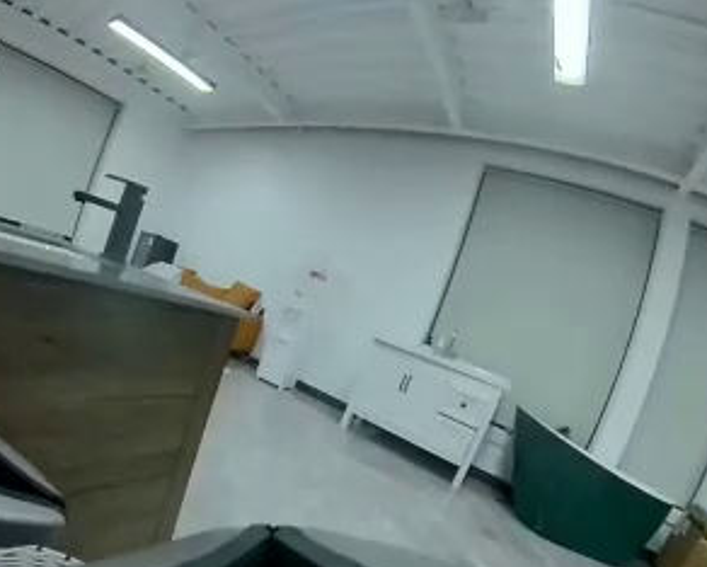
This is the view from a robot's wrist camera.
What's the z-distance of the green tub at pixel (584, 488) from the camera? Tell me briefly.
Answer:
The depth is 1.86 m.
What's the z-distance of the point at (553, 483) from the camera? Tell me briefly.
Answer:
The depth is 1.97 m.
What's the z-distance of the point at (131, 425) from the camera? Tell me briefly.
Answer:
The depth is 0.42 m.
What's the z-distance of the point at (202, 98) from the camera? Tell me briefly.
Answer:
The depth is 4.32 m.
What's the z-distance of the point at (432, 122) from the camera? Tell me briefly.
Answer:
The depth is 3.35 m.
What's the z-distance of the point at (451, 556) from the camera? Tell me briefly.
Answer:
The depth is 1.35 m.
How far back from the lens is the point at (587, 354)? Tell me briefly.
Answer:
2.71 m.
